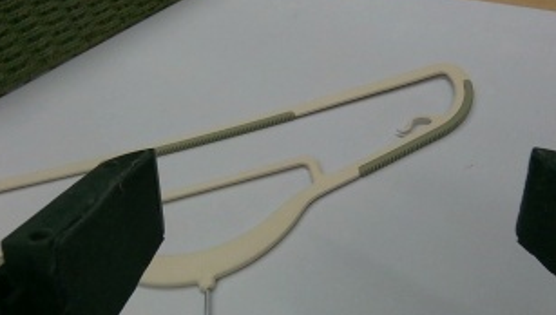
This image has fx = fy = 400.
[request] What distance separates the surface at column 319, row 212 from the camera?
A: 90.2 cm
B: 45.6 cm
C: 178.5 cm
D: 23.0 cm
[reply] D
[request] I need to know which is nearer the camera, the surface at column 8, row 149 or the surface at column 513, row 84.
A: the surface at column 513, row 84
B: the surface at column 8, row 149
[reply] A
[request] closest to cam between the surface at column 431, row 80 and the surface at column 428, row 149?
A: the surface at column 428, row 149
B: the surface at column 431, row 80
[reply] A
